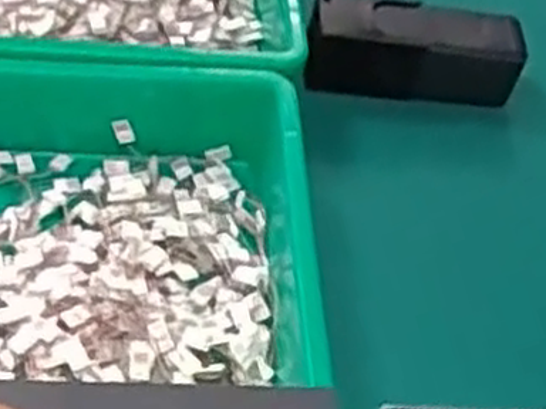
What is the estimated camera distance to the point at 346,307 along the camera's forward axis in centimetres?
68.6

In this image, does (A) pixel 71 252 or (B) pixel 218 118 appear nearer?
(A) pixel 71 252

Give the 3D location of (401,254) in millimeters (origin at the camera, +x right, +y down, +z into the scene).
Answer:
(85, 34, 726)

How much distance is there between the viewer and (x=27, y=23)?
0.77m

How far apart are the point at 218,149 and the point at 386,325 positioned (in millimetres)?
174

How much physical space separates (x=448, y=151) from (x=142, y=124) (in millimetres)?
237

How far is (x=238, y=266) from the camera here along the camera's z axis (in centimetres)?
68.2

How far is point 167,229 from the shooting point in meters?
0.69

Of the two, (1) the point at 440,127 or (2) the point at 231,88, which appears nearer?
(2) the point at 231,88

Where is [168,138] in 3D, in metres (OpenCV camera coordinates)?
(-0.074, -0.047, 0.740)

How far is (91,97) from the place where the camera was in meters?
0.71

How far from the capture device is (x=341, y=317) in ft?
2.23

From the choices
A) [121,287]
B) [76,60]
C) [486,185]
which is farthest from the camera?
[486,185]

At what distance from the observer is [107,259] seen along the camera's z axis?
2.141 ft

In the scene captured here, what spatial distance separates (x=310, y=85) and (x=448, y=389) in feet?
0.93

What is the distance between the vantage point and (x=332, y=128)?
2.635 feet

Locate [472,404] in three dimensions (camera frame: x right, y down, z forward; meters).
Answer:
(0.119, 0.121, 0.653)

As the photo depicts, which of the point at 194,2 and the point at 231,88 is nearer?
the point at 231,88

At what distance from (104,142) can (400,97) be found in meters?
0.25

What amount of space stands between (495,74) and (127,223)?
32.2 cm

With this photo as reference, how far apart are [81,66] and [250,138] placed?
0.13m

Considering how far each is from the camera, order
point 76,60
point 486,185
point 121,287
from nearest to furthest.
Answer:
point 121,287 < point 76,60 < point 486,185

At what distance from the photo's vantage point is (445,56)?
0.82m
